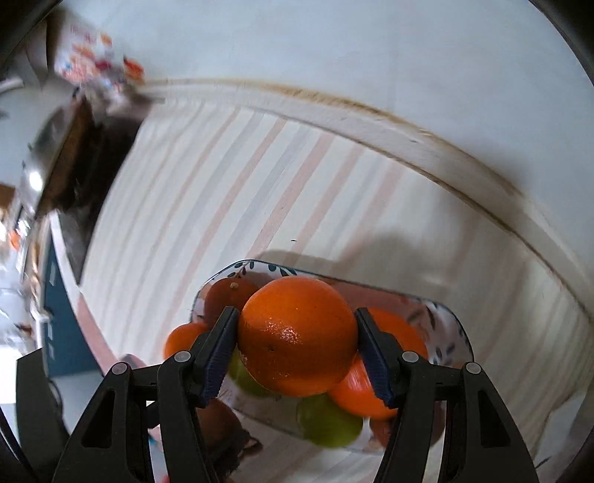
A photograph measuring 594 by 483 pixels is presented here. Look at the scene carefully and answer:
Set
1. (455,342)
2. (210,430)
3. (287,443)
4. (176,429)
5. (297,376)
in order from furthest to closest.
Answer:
1. (287,443)
2. (455,342)
3. (210,430)
4. (297,376)
5. (176,429)

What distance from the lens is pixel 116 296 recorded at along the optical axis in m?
0.306

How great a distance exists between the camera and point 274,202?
0.787 feet

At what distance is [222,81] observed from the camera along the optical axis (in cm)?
22.3

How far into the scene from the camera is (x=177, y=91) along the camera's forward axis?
0.278 meters

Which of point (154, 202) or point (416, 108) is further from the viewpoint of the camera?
point (154, 202)

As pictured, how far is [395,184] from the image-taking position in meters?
0.206

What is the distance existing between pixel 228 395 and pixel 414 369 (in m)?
0.211

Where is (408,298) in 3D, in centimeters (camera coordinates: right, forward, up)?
(9.3, 16.9, -3.7)

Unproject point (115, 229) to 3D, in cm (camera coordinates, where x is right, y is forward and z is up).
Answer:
(-32.9, 32.5, 4.2)

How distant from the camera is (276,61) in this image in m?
0.153

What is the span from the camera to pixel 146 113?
1.158ft

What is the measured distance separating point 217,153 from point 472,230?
31.6 cm

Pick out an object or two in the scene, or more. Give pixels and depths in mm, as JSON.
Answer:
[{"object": "orange", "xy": [297, 336], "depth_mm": 93}]

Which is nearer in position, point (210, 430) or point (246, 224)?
point (210, 430)

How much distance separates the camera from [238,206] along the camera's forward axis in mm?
252

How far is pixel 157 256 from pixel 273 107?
24.8cm

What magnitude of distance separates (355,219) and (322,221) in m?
0.033
